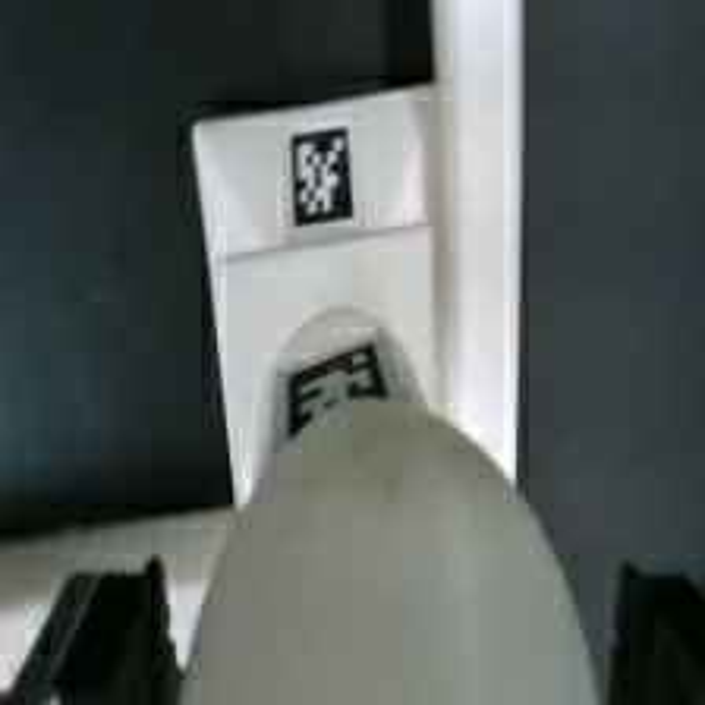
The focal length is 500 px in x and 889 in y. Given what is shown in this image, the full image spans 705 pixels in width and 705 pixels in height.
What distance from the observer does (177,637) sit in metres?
0.183

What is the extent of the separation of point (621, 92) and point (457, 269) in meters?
0.080

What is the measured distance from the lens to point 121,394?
7.77 inches

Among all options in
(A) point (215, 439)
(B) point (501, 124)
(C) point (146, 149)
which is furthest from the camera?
(A) point (215, 439)

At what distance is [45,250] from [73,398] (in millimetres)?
34

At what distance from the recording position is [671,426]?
21.9 cm

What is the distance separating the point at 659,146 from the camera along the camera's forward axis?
0.196 meters

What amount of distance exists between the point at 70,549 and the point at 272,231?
4.04 inches

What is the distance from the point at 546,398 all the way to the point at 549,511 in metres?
0.031

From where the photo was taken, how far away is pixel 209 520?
0.656 feet

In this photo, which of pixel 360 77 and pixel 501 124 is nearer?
pixel 501 124

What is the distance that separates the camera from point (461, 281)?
0.558ft

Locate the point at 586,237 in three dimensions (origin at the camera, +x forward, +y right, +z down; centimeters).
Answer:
(20.0, 9.2, -2.5)

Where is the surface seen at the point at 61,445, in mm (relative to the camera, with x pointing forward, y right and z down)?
(199, -118, 22)

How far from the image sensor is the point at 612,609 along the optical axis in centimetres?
23.5

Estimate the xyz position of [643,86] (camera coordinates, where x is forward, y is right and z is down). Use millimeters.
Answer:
(191, 109, -56)

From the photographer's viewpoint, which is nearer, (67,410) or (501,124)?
(501,124)

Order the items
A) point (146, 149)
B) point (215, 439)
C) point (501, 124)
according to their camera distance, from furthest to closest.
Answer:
point (215, 439) → point (146, 149) → point (501, 124)

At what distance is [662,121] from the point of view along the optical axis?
0.194 meters

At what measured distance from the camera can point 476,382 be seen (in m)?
0.177

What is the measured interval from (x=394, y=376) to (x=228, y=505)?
12.4 centimetres

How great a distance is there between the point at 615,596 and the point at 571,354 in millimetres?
75

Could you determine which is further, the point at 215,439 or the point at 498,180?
the point at 215,439
